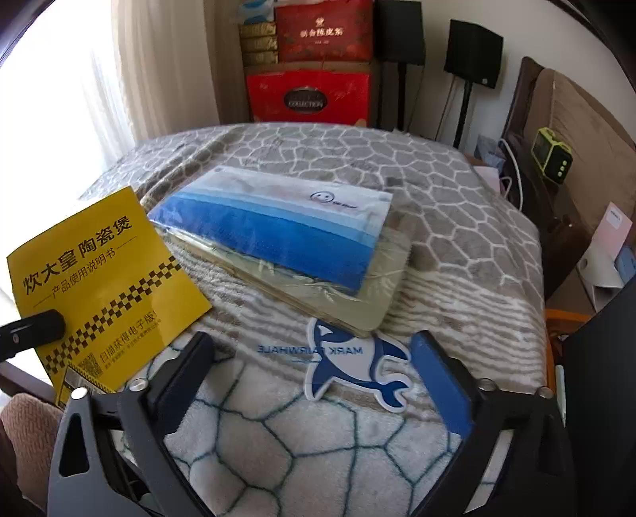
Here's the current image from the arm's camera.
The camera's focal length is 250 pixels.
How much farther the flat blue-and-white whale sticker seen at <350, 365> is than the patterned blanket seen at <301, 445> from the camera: 2.3 centimetres.
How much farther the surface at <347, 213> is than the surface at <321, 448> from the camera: 7.8 centimetres.
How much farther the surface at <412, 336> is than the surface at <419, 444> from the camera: 3.4 centimetres.
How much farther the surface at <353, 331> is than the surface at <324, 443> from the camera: 3.3 centimetres.
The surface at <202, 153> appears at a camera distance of 24.7 centimetres.
